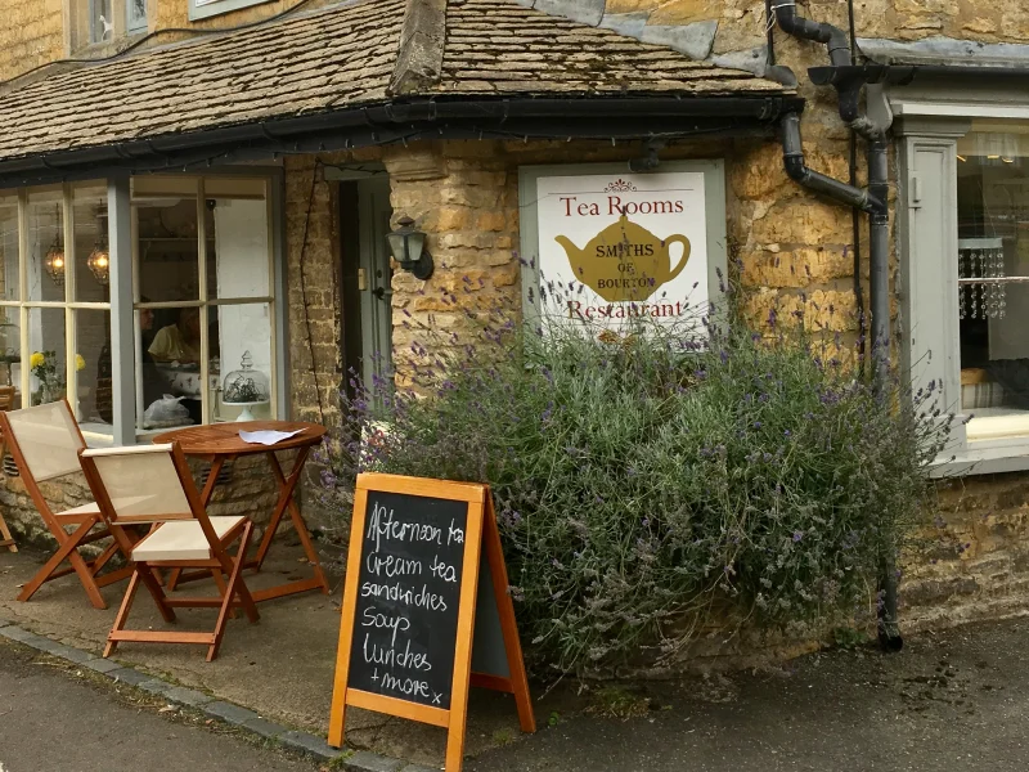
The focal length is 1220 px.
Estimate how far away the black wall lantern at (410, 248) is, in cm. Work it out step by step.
Edge pixels: (404, 216), (422, 280)
Real size ≈ 33.7 cm
Apparent size = √((422 − 404)² + (280 − 216)²) = 66 px
Depth = focal length × real size ÷ apparent size = 1220 × 33.7 ÷ 66 = 622.9 cm
